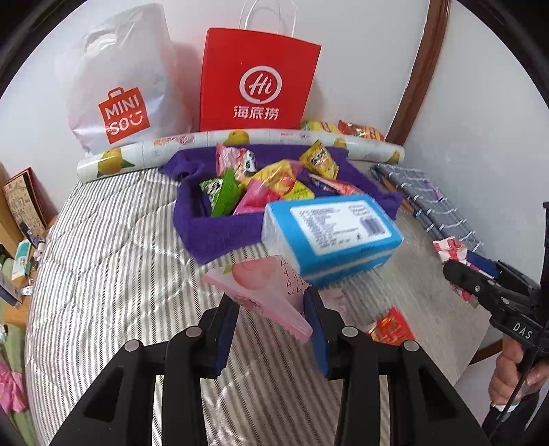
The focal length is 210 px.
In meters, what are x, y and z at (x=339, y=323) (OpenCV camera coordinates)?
(0.030, 0.036, 0.082)

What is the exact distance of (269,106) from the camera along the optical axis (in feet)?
1.247

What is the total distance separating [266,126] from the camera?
0.414m

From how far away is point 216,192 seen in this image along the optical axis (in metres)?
0.246

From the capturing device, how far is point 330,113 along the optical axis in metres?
0.547

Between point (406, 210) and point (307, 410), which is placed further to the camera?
point (406, 210)

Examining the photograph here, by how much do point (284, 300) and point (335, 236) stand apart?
5.09 inches

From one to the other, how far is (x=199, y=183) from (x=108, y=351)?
0.808 feet

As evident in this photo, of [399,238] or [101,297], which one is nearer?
[101,297]

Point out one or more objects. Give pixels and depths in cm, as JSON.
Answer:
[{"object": "blue box", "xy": [329, 237], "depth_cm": 20.3}]

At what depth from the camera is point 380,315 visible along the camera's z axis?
0.698 feet

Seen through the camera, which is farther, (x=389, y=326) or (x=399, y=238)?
(x=399, y=238)

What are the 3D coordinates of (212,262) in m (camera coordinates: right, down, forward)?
(-0.064, 0.026, 0.232)

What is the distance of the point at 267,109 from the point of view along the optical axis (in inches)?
15.11

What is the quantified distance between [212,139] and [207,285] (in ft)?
0.893

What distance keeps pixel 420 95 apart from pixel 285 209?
2.492 ft

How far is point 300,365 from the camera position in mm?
168

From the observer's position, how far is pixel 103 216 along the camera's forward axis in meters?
0.249
